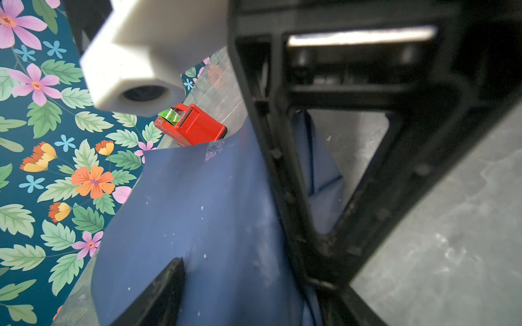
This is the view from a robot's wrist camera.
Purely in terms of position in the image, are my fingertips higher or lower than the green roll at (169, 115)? In the image, the fingertips appear lower than the green roll at (169, 115).
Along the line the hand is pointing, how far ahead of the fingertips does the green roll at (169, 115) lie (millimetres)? Still 261 millimetres.
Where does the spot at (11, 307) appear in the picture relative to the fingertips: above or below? The spot at (11, 307) appears below the fingertips in the picture.
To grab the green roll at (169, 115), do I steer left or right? Left!
